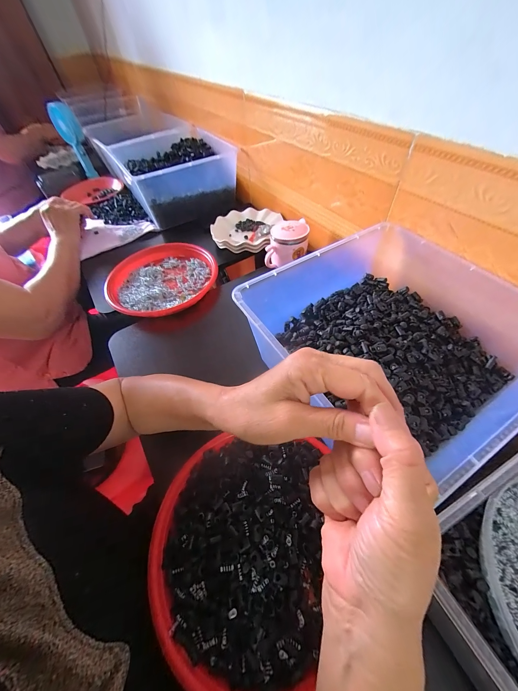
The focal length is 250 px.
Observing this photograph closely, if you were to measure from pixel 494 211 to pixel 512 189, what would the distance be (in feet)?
0.083

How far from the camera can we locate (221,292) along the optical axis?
0.548 meters

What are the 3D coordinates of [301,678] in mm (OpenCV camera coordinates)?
(37, 292, 219)

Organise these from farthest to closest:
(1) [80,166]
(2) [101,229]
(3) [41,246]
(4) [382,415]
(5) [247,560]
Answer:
1. (3) [41,246]
2. (1) [80,166]
3. (2) [101,229]
4. (5) [247,560]
5. (4) [382,415]

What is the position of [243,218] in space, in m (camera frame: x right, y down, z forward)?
(-0.041, -0.349, 0.685)

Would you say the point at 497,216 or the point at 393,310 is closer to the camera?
the point at 497,216

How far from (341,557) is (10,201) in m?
1.745

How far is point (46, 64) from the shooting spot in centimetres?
139.9

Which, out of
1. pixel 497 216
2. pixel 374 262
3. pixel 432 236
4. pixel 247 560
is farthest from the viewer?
pixel 374 262

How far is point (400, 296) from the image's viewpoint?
0.419 meters

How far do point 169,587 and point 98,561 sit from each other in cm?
25.6

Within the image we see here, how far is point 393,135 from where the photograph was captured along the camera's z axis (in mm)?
357

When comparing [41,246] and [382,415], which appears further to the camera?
[41,246]

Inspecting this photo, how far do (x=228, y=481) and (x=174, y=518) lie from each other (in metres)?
0.072

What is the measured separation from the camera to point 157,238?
71.7 centimetres

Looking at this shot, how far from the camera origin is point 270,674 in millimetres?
221

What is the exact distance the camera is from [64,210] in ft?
2.055

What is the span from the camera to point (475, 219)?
32.1 cm

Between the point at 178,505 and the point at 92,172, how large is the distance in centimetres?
122.5

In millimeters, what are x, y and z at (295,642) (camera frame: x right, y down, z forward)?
(34, 277, 233)

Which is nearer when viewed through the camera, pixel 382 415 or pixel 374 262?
pixel 382 415

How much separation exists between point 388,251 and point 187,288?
400 mm

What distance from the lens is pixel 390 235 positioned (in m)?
0.416
